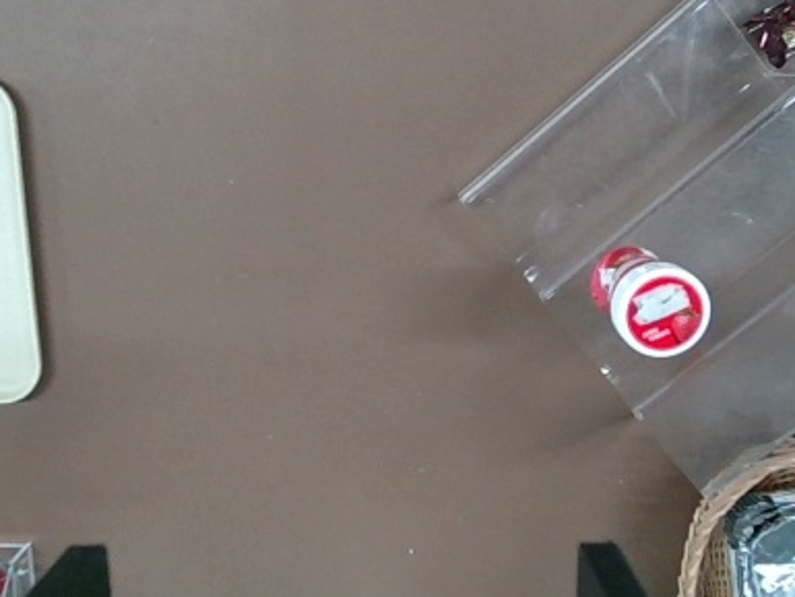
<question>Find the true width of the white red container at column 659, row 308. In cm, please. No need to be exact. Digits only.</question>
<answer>5</answer>
